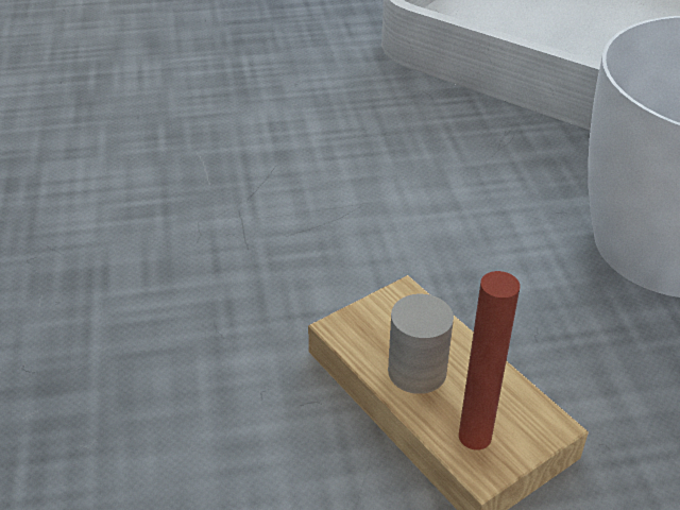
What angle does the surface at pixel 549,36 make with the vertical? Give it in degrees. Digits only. 90
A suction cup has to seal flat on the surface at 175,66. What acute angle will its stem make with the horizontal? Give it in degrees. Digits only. 90
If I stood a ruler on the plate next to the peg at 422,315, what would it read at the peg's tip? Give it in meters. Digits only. 0.024
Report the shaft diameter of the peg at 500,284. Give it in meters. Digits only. 0.009
